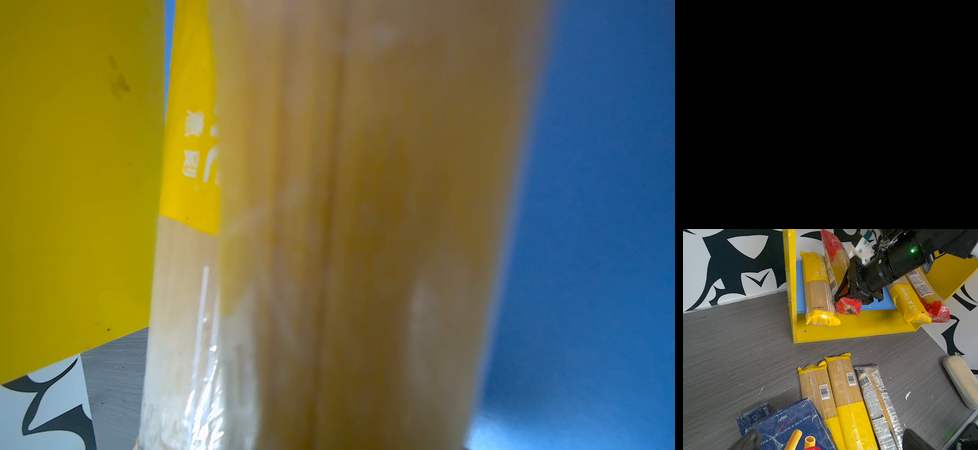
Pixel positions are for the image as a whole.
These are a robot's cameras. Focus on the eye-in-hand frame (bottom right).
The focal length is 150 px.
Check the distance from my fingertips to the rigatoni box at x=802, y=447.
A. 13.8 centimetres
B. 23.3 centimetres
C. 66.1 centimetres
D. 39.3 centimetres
B
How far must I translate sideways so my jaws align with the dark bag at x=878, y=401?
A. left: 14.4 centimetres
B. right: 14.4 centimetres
B
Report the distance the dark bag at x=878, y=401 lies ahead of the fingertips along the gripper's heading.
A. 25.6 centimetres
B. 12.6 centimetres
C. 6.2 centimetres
A
